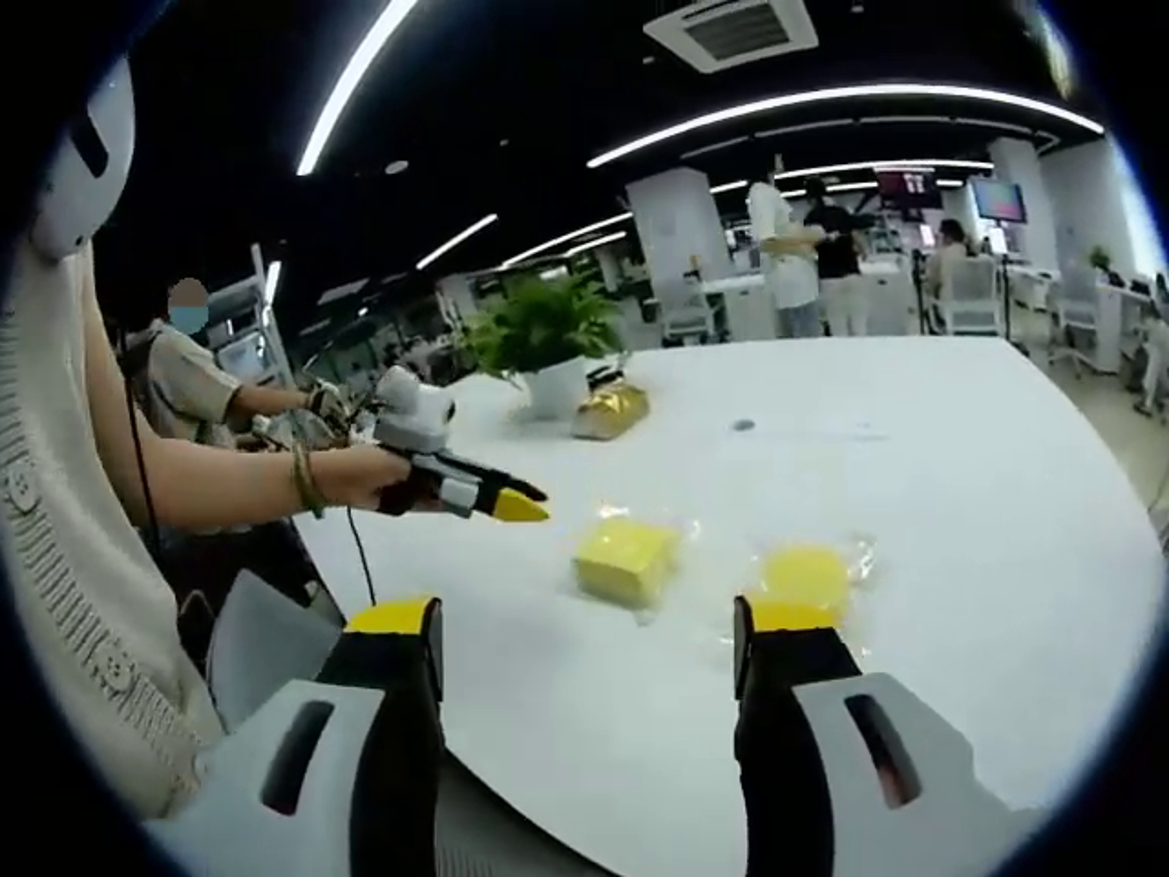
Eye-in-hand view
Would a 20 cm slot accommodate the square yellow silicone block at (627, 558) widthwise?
Yes
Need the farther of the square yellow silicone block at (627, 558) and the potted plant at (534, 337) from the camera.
I think the potted plant.
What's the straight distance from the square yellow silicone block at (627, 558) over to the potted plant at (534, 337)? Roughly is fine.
~60 cm
